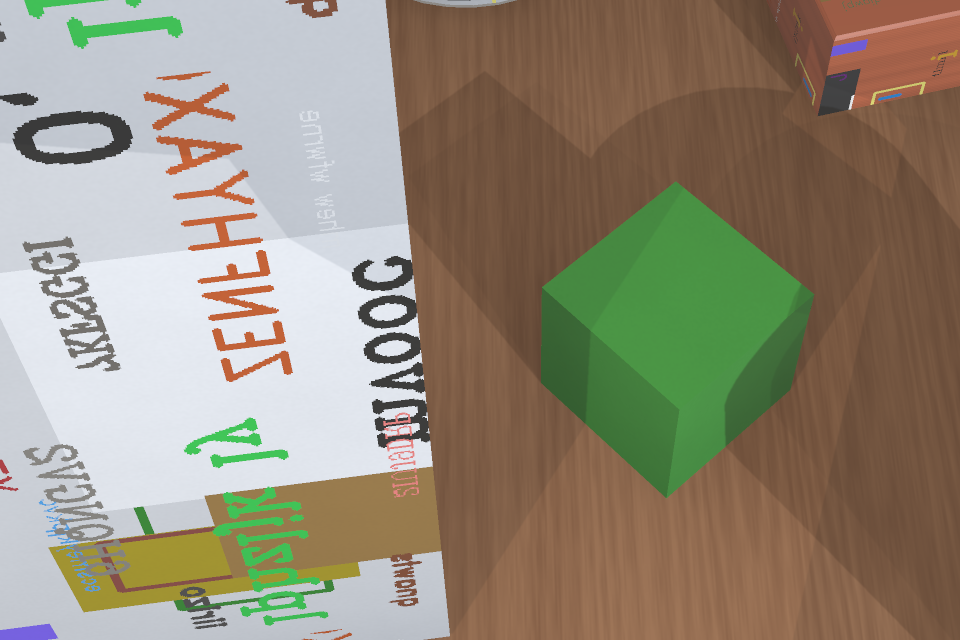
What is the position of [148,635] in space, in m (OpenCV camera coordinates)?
(-0.064, 0.061, 0.343)

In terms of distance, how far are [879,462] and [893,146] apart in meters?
0.086

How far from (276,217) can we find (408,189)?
0.192 meters

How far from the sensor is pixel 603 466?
384mm

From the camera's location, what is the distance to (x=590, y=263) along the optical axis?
1.197 ft

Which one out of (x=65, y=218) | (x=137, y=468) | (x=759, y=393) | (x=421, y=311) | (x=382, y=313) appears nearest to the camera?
(x=65, y=218)

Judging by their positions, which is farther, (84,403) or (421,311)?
(421,311)

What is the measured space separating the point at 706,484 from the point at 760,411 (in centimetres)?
2.1

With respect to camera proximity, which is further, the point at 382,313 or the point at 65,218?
the point at 382,313

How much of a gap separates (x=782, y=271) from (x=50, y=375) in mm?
163

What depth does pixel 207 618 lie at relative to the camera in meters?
0.340

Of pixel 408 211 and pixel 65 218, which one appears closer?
pixel 65 218

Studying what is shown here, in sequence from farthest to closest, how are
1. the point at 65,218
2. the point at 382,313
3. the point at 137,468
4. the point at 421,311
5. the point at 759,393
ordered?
the point at 421,311 > the point at 759,393 > the point at 137,468 > the point at 382,313 > the point at 65,218

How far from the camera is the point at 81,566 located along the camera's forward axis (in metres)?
0.314

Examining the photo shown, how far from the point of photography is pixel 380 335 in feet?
0.859

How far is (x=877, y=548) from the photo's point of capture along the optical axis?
37.2 centimetres

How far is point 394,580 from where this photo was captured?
33.6cm

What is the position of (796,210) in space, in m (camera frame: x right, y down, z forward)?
(0.075, -0.026, 0.418)

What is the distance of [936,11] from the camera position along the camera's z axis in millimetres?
412

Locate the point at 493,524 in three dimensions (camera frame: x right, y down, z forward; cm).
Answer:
(0.3, 4.3, 37.7)

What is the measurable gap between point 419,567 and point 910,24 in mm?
177

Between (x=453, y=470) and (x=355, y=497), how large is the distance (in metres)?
0.081

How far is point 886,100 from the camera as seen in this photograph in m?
0.433
